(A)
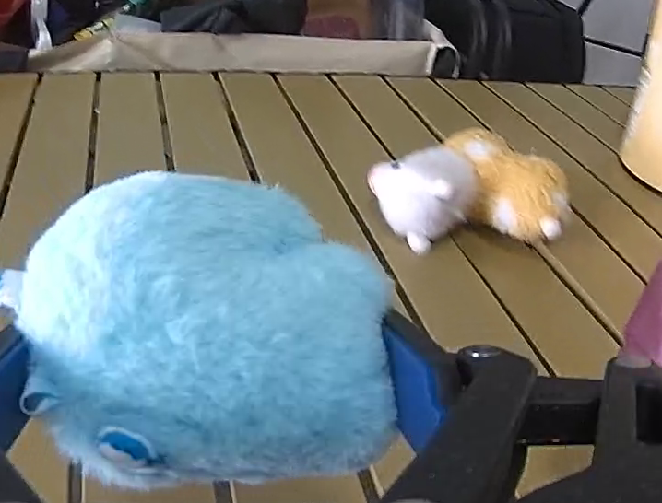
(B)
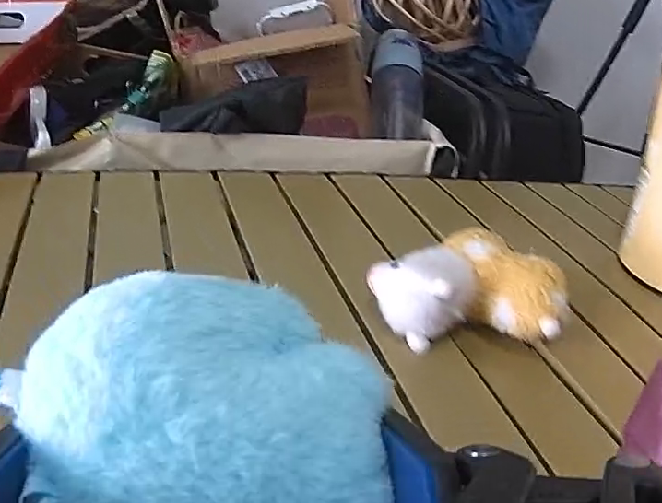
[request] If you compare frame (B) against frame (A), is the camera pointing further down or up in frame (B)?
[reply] up
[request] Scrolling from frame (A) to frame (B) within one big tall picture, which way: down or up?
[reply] up
